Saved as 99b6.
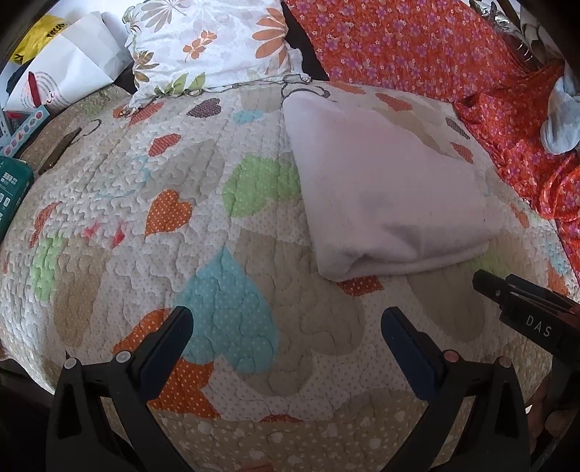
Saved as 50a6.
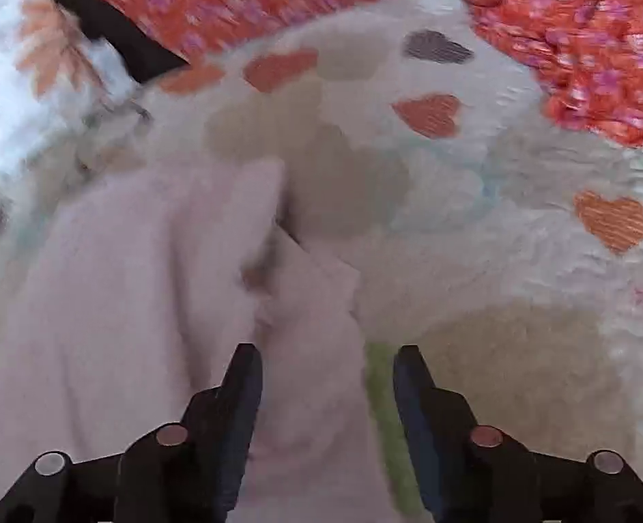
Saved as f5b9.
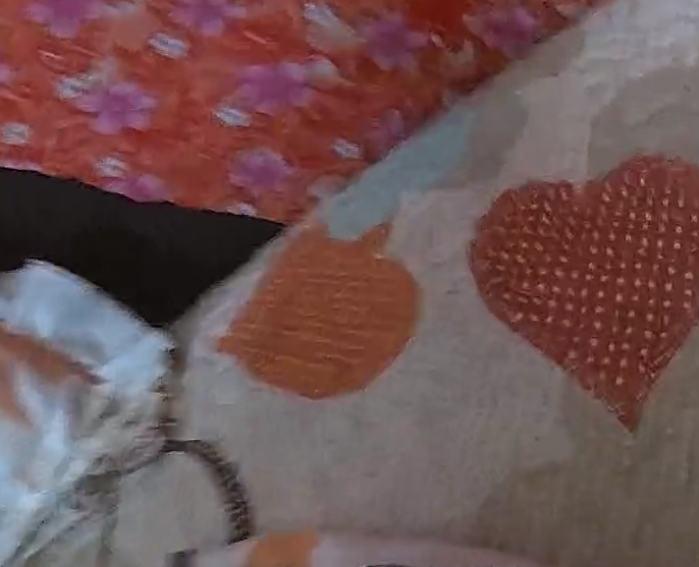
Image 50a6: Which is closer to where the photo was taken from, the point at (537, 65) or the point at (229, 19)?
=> the point at (537, 65)
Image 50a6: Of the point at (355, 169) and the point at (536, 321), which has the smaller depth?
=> the point at (536, 321)
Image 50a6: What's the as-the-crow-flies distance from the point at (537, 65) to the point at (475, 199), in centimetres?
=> about 18.7 centimeters
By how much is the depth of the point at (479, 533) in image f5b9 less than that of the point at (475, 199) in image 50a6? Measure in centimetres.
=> 10.2 centimeters
